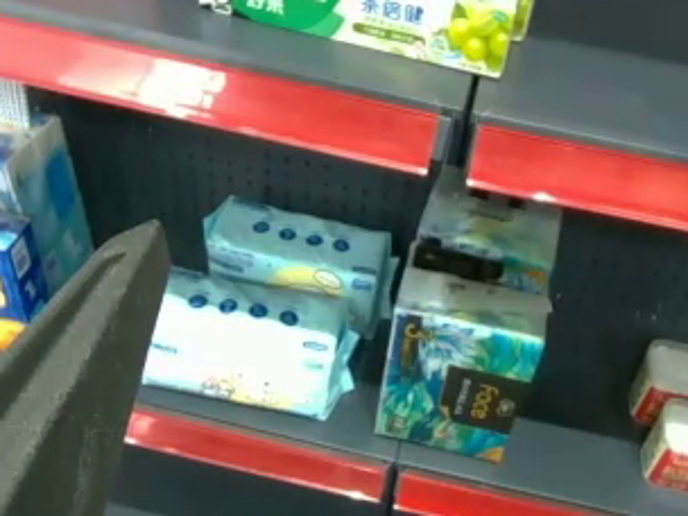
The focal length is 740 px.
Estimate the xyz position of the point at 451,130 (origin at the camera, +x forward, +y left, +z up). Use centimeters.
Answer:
(46.8, -7.0, 8.1)

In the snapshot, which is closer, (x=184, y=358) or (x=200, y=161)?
(x=184, y=358)

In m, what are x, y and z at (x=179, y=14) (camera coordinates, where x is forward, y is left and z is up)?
(0.517, 0.109, 0.165)

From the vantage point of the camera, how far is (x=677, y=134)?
0.461m

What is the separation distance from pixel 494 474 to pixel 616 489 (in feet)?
0.419

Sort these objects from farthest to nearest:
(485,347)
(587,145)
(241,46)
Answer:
(485,347) → (241,46) → (587,145)

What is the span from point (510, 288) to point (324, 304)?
0.202 meters

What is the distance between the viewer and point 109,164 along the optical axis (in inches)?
34.59

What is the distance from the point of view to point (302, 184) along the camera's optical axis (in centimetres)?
83.8

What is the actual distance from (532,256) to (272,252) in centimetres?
27.9

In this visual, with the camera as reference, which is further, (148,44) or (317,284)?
(317,284)

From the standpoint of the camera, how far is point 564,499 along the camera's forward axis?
2.340 feet

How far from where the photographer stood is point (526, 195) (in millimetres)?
461

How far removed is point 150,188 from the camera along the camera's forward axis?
890mm

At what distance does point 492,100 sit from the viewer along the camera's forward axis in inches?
18.75

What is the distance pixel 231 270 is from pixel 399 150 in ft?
1.275

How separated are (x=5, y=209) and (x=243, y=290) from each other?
24.9 cm

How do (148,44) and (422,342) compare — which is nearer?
(148,44)

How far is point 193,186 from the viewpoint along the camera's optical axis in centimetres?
87.4

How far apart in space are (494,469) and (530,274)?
210 millimetres

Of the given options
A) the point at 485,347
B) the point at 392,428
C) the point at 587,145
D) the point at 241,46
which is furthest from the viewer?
the point at 392,428

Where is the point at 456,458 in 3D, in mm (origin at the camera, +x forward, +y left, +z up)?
(738, -116, -204)

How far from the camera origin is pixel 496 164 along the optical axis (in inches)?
18.19
